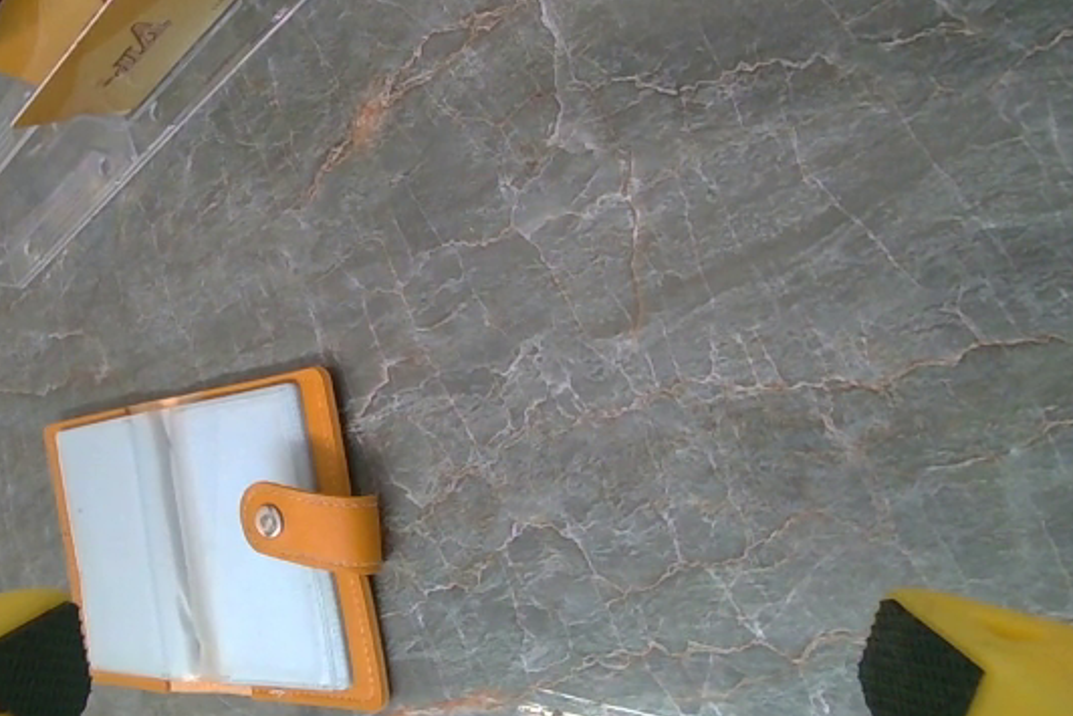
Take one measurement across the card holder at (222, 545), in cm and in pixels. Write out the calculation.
Physical size ≈ 10.1 cm
Edge pixels: (197, 394), (250, 694)
Size in the image = √((250 - 197)² + (694 - 394)²) = 305 px
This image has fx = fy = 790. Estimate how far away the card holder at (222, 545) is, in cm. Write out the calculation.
Distance from the camera = focal length · physical size / size in the image = 790 · 10.1 / 305 = 26.2 cm
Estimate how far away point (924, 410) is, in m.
0.157
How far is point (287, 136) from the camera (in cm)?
24.9
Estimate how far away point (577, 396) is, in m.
0.198
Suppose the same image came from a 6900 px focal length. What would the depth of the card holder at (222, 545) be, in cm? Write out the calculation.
Distance from the camera = focal length · physical size / size in the image = 6900 · 10.1 / 305 = 228.5 cm
